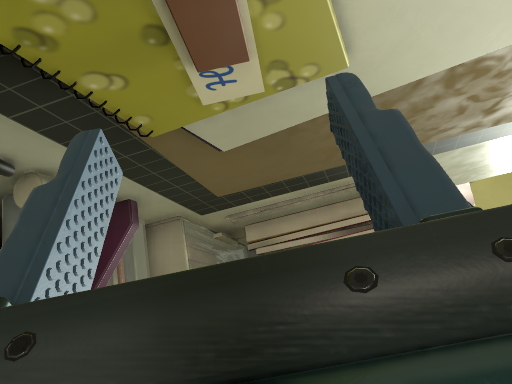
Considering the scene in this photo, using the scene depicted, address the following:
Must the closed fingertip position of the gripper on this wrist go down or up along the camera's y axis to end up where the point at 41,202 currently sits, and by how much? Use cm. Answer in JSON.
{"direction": "down", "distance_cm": 2.5}

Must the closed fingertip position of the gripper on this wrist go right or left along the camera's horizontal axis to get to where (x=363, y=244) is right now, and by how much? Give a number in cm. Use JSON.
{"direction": "right", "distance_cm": 2.9}

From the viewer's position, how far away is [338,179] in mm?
548

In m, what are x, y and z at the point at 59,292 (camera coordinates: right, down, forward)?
(-0.046, 0.023, 0.101)

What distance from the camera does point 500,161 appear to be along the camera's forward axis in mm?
612

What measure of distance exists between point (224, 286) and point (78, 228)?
0.067 meters

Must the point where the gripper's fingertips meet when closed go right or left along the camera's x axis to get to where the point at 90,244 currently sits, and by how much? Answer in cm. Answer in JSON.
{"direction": "left", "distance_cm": 3.3}

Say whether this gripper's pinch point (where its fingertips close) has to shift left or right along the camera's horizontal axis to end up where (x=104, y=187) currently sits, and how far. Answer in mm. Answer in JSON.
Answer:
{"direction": "left", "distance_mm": 35}

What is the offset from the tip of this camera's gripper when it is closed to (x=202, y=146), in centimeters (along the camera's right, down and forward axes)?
(-3.4, -1.8, 23.3)

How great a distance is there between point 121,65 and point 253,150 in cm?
20.0

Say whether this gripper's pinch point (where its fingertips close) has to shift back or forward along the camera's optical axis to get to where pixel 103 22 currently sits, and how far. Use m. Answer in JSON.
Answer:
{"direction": "forward", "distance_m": 0.044}

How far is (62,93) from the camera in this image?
27.6 cm

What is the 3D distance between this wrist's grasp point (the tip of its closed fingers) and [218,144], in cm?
21.3

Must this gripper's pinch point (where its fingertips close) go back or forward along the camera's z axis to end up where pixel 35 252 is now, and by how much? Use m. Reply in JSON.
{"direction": "back", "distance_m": 0.050}

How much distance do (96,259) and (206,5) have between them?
12.4 centimetres

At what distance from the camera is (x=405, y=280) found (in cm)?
5.9

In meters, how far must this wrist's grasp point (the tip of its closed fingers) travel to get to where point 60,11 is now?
0.095

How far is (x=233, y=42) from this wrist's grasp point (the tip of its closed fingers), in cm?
8.5

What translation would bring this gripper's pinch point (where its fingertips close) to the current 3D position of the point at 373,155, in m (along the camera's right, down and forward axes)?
(0.041, 0.014, -0.047)

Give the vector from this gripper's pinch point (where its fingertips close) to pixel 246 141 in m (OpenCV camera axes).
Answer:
(0.005, -0.020, 0.215)
